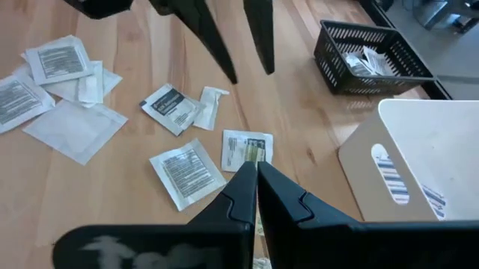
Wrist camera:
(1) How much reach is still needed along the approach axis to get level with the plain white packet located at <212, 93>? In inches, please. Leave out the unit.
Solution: 7.7
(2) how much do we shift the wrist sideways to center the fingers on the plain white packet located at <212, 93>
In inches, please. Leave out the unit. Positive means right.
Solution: -1.7
